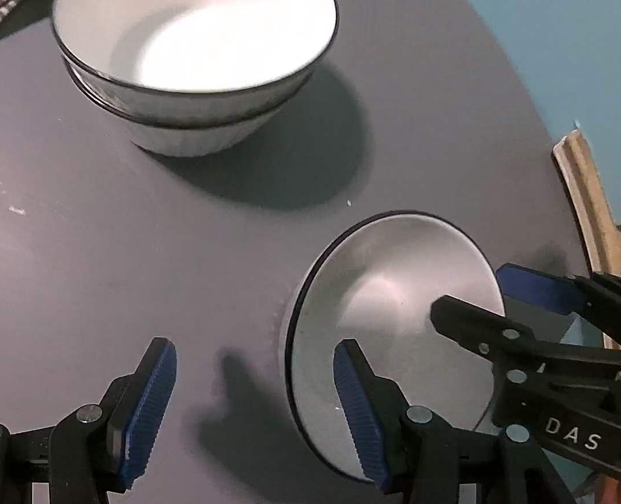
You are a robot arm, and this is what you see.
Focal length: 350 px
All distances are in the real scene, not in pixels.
Between point x=96, y=327 and point x=480, y=300, the distance is 177 mm.
Measured from the camera, point x=416, y=118 is 230 mm away.
The actual distance between point x=416, y=118 and point x=201, y=243 is close to 169 mm.
Point x=209, y=441 lies at roughly 156 mm from the camera.
